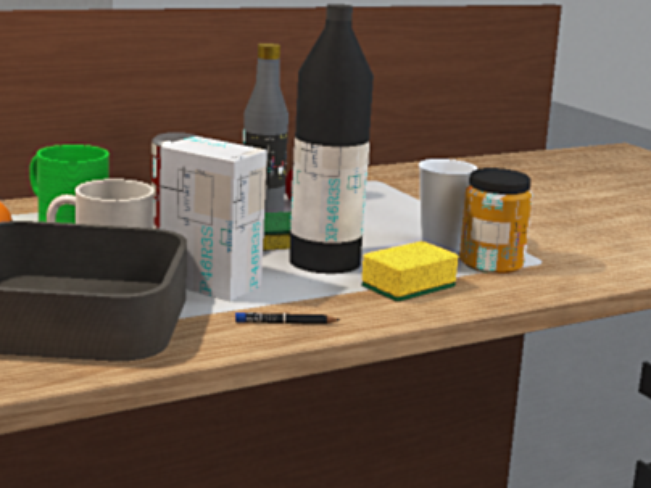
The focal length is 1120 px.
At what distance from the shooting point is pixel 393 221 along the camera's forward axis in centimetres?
154.9

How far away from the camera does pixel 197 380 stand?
1.071m

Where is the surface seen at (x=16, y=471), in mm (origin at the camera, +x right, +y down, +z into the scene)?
(-529, 389, 1941)

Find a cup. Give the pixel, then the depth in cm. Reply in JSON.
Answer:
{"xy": [443, 202], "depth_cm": 140.6}

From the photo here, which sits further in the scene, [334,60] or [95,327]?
[334,60]

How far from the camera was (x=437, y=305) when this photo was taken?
49.53 inches

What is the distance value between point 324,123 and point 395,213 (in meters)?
0.339

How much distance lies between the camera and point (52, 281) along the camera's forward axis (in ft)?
4.115

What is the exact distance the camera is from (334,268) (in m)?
1.332

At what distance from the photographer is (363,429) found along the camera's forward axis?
230.4 centimetres

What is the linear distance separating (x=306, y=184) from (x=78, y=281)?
0.926ft

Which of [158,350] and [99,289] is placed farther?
[99,289]

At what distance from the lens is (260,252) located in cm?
126.6

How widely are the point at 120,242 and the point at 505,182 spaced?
454 millimetres

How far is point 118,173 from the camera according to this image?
6.119 ft

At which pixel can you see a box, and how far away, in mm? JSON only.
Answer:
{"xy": [216, 213], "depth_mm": 1210}

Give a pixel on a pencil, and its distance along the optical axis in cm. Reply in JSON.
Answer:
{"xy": [284, 318], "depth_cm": 117.8}

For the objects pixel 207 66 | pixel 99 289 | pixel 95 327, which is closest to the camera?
pixel 95 327

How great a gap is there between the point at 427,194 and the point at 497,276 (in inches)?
5.48

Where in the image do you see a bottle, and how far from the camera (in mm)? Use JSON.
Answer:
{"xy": [331, 150], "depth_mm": 1285}

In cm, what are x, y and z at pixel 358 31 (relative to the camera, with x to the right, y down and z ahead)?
(6.0, -38.3, 201.2)
